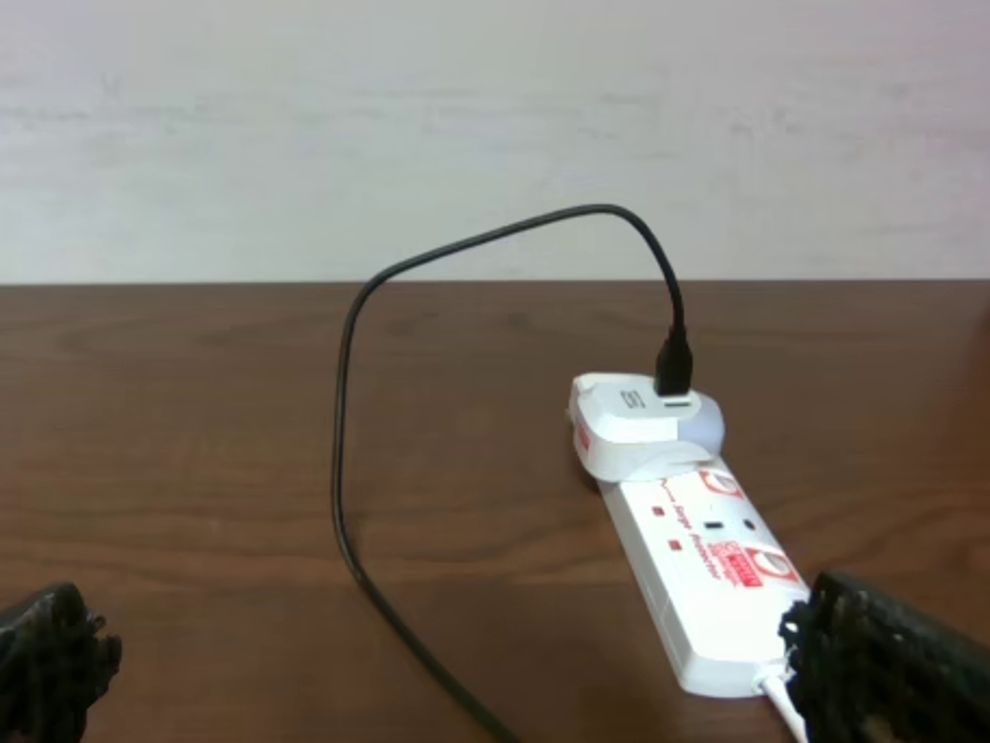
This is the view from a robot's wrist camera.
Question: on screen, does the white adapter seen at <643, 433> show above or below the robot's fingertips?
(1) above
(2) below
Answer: (1)

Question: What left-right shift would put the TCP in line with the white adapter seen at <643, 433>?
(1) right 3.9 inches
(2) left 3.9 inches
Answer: (1)

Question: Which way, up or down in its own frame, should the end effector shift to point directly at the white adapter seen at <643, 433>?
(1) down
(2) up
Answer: (1)

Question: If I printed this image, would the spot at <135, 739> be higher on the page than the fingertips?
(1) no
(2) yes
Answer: (1)

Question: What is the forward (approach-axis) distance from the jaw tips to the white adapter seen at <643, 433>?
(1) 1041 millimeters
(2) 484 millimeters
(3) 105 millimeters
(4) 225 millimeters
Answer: (4)

